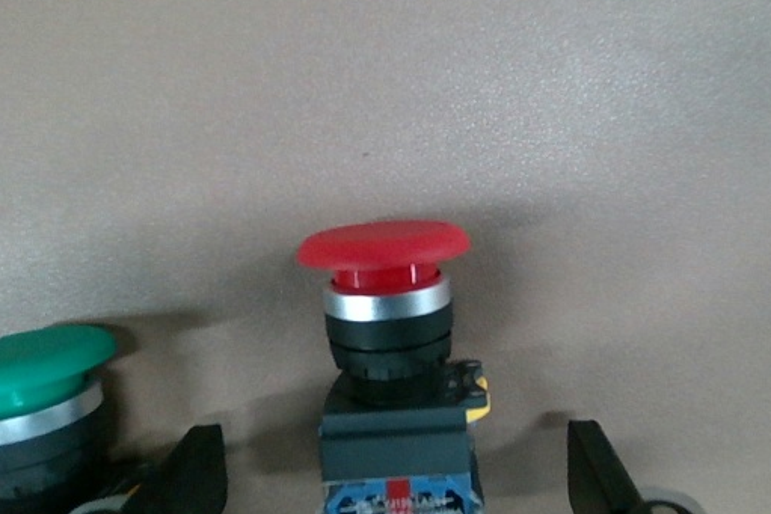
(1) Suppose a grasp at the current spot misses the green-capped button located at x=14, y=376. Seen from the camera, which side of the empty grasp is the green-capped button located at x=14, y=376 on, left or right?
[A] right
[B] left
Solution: B
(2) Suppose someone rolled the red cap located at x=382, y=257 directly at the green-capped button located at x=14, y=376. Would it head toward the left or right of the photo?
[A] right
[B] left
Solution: B
